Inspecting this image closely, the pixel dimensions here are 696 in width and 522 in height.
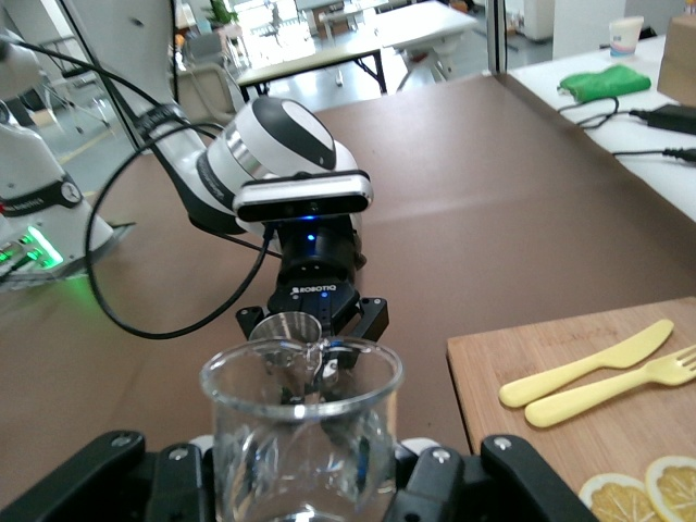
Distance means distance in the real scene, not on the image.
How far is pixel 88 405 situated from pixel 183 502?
0.491 metres

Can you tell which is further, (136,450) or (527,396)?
(527,396)

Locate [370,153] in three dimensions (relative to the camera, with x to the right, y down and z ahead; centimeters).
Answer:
(4.3, -24.1, 93.0)

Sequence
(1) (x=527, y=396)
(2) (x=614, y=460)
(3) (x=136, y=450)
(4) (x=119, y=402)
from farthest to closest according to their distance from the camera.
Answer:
(4) (x=119, y=402) → (1) (x=527, y=396) → (2) (x=614, y=460) → (3) (x=136, y=450)

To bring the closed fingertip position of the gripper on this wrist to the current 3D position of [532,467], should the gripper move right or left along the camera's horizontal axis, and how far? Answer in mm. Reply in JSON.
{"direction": "right", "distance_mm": 54}

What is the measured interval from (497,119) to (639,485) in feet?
2.691

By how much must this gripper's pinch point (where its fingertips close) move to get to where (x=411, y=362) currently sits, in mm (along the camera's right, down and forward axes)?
(73, 42, 267)

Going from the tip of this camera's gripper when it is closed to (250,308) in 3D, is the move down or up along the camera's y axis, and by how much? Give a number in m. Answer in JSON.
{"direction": "up", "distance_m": 0.026}

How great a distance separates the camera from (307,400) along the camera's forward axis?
0.468 feet

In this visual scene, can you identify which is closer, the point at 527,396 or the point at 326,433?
the point at 326,433

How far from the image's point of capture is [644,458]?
290 mm

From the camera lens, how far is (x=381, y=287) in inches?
21.33

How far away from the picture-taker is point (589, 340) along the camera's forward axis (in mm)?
380

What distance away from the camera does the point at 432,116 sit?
104.0 centimetres

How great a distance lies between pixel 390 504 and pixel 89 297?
0.742m

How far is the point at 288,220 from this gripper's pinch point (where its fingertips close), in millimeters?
167

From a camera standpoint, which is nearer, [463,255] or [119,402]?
[119,402]

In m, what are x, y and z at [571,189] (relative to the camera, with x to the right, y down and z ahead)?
(0.334, -0.110, 0.632)

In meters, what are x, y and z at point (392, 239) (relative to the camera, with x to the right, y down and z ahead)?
(0.062, -0.034, 0.629)

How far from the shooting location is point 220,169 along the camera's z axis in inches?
14.05

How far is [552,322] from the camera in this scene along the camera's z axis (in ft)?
1.341

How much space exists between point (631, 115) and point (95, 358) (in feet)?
3.252

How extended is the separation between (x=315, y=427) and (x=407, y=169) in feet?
2.492

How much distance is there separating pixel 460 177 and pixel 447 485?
0.696 meters

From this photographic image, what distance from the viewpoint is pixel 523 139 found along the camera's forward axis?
0.813m

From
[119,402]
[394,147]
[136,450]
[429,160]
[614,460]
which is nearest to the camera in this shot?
[136,450]

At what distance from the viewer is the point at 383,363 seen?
140mm
